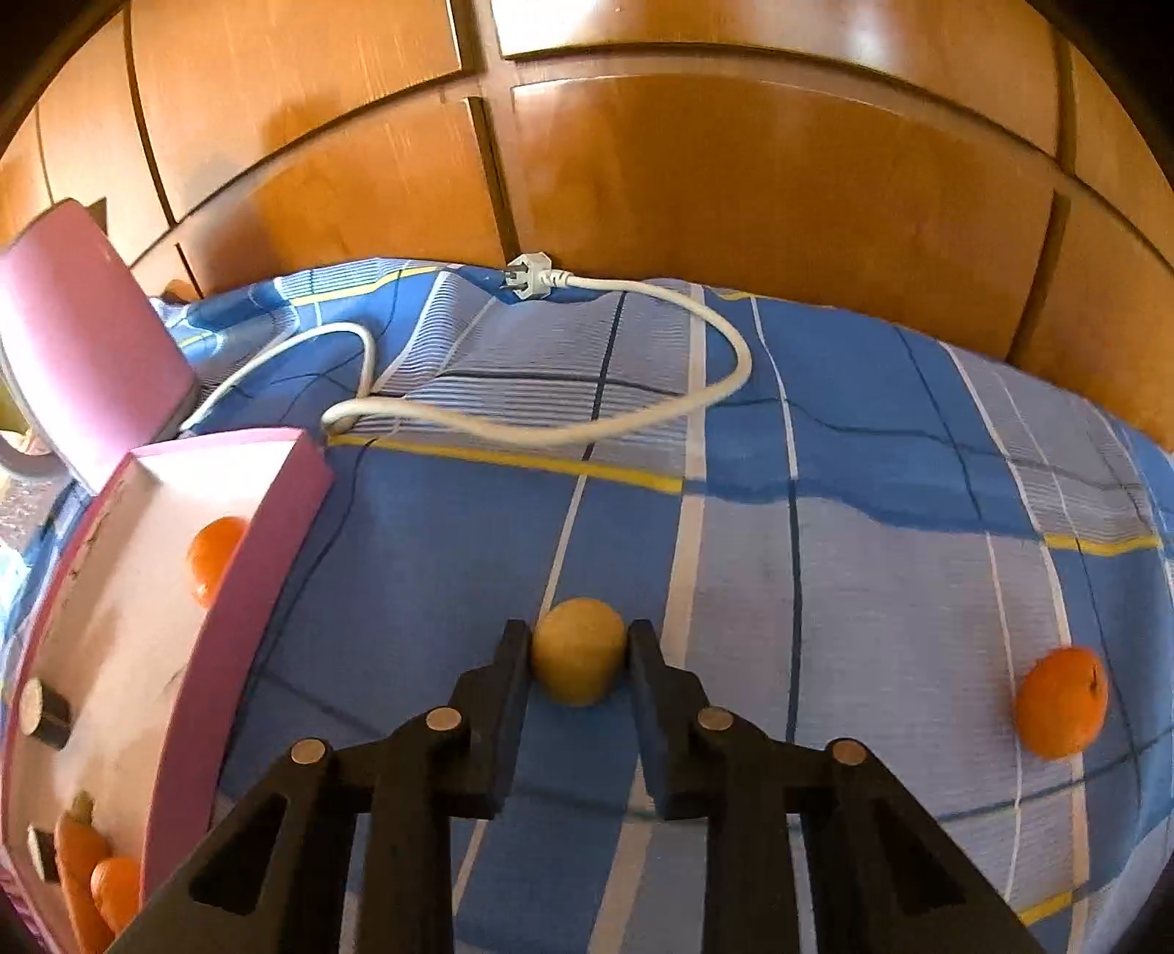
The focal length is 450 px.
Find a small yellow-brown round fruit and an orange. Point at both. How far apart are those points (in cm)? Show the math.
Small yellow-brown round fruit: at (577, 650), depth ≈ 10.6 cm
Orange: at (210, 551), depth ≈ 12.4 cm
Offset in the image plane ≈ 13.6 cm
Depth offset = 12.4 − 10.6 = 1.8 cm
Total distance = √(offset in the image plane² + depth offset²) = √(13.6² + 1.8²) = 13.7 cm
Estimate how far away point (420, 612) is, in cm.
13.6
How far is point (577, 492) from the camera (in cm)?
15.8
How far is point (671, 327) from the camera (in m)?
0.207
